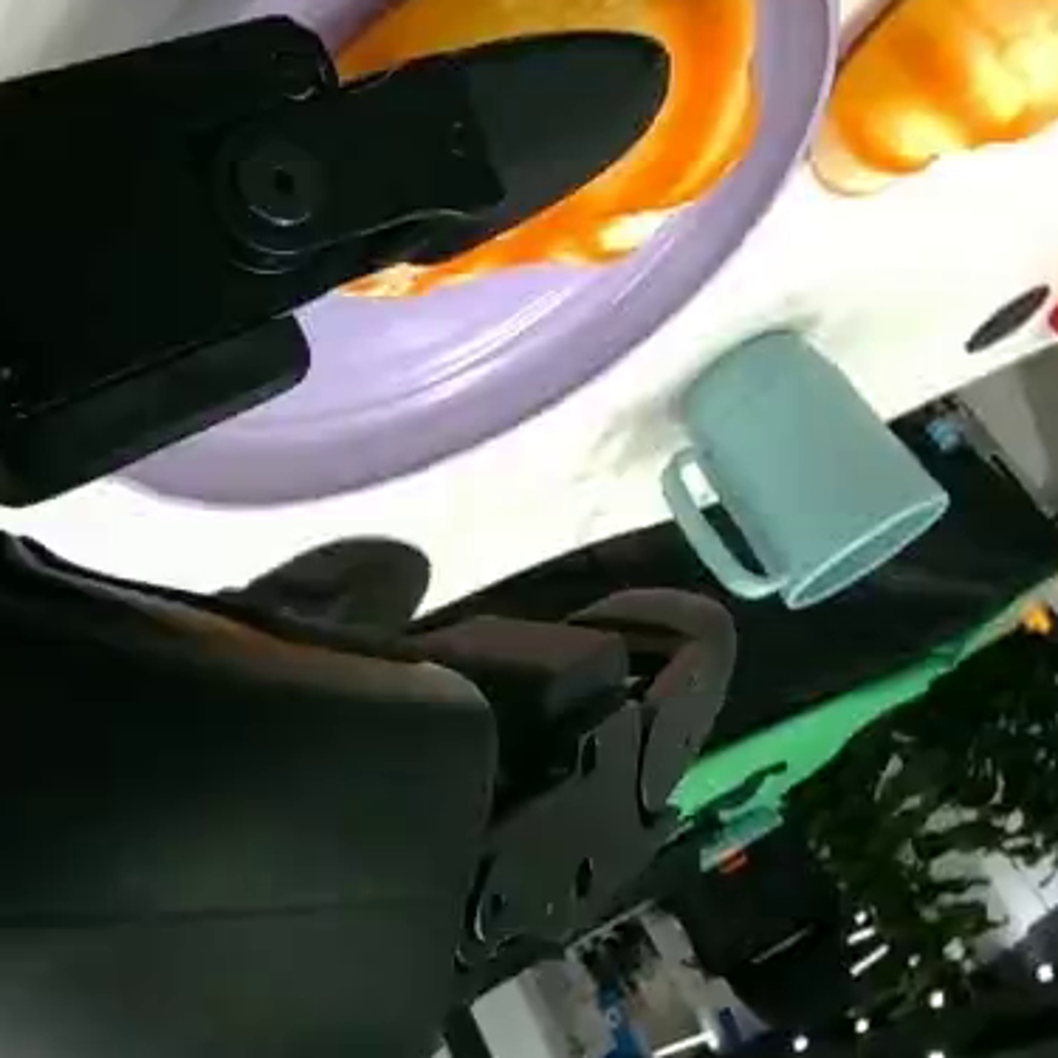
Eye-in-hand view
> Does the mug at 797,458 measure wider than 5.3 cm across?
Yep.
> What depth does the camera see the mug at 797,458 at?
44 cm.
